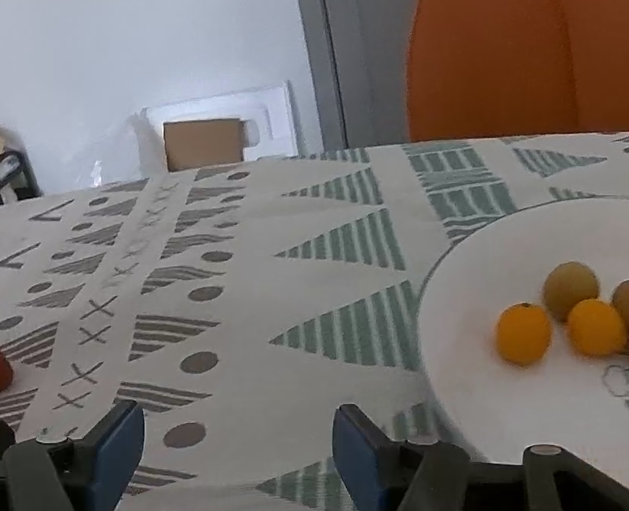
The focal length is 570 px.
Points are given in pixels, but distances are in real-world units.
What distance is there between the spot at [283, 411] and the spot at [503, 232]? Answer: The spot at [283, 411] and the spot at [503, 232] are 13.0 centimetres apart.
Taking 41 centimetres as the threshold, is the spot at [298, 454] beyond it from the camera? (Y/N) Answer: N
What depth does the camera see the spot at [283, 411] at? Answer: Along the camera's viewing axis, the spot at [283, 411] is 22.9 centimetres out.
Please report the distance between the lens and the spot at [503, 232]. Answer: The range from the camera to the spot at [503, 232] is 26.0 centimetres.
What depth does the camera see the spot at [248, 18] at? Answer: The estimated depth of the spot at [248, 18] from the camera is 154.1 centimetres.
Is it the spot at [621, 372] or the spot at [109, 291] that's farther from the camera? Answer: Depth comparison of the spot at [621, 372] and the spot at [109, 291]: the farther is the spot at [109, 291].
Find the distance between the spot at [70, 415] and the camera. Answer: Looking through the camera, the spot at [70, 415] is about 24.2 centimetres away.
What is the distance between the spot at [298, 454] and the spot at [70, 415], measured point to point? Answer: The distance of the spot at [298, 454] from the spot at [70, 415] is about 11.3 centimetres.
